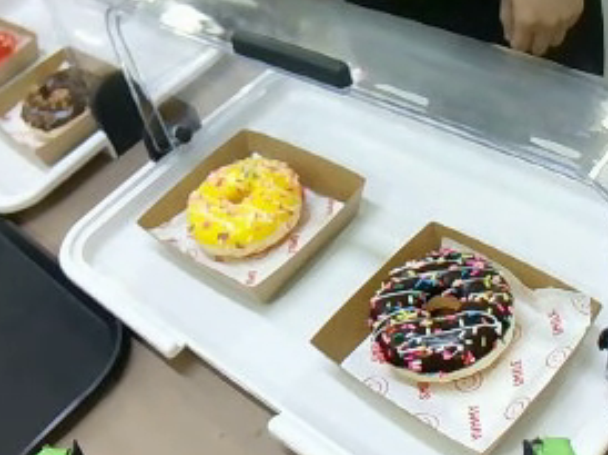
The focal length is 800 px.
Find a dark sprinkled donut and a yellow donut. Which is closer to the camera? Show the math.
Dark sprinkled donut: at (440, 314), depth ≈ 50.2 cm
Yellow donut: at (245, 207), depth ≈ 61.1 cm
Compare the depths: 50.2 < 61.1
Closer to the camera: dark sprinkled donut
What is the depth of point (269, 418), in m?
0.520
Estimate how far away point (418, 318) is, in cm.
50.3
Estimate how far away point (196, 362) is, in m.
0.564
